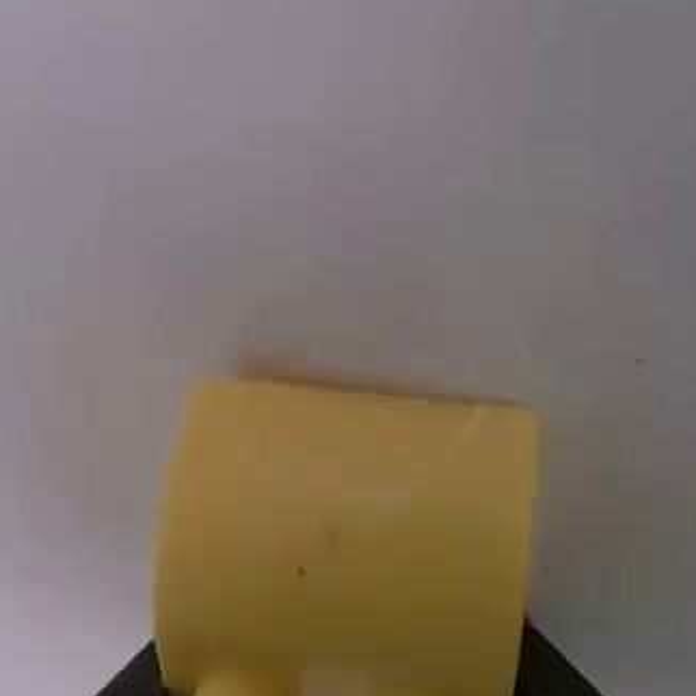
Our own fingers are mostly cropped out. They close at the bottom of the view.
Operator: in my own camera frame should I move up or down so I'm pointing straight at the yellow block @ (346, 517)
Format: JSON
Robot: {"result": "up"}
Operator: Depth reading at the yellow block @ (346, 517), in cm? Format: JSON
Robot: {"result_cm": 7.4}
